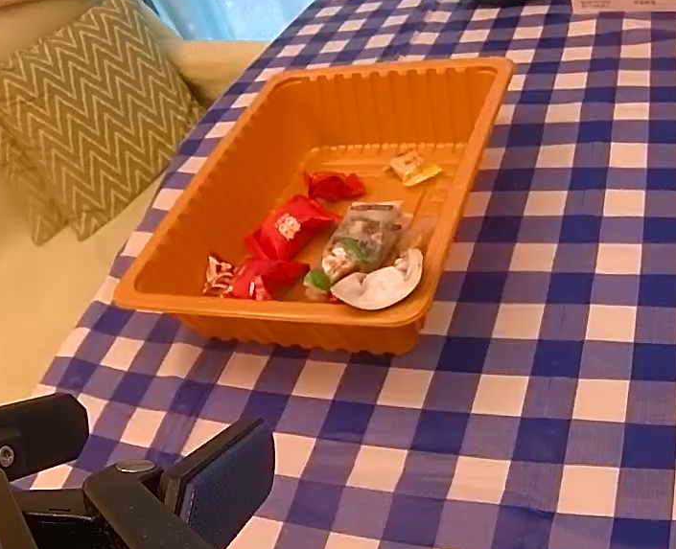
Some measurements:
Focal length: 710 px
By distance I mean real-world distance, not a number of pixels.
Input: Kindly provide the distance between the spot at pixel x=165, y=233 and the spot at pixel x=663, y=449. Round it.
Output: around 0.35 m
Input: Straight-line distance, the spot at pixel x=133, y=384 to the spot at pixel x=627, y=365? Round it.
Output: around 0.33 m
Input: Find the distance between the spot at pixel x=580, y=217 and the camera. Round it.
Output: around 0.47 m
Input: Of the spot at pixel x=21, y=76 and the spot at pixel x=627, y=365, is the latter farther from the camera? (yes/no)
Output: no
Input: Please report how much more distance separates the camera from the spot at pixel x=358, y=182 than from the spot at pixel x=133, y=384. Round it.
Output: around 0.07 m
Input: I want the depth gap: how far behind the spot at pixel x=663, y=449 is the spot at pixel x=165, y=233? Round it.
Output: around 0.16 m
